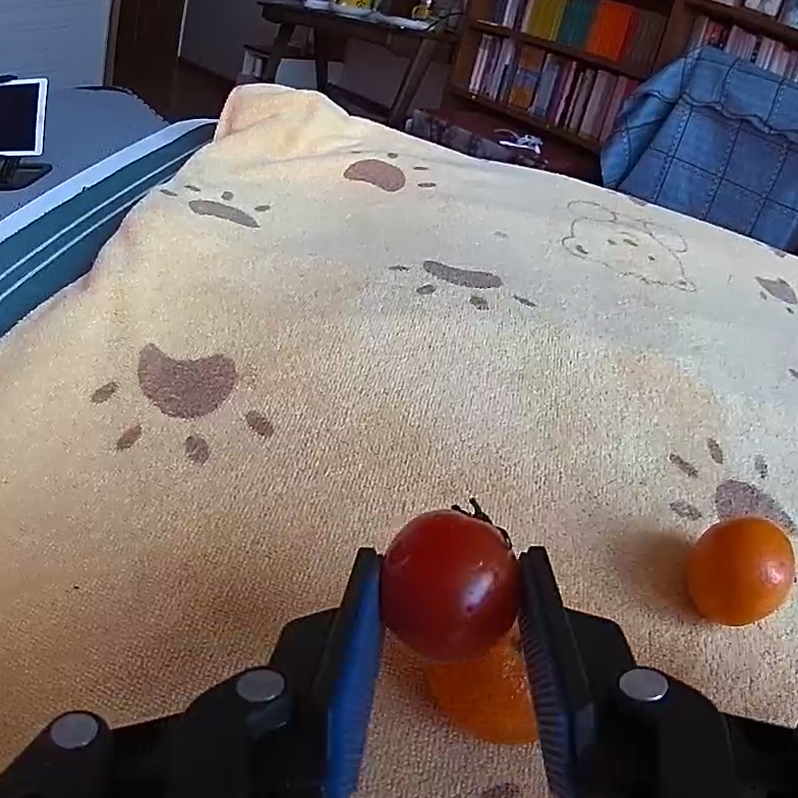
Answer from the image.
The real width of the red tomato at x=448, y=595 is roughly 1.0 in.
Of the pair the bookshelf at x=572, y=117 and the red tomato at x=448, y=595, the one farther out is the bookshelf.
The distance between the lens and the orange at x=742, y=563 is 7.1 in.
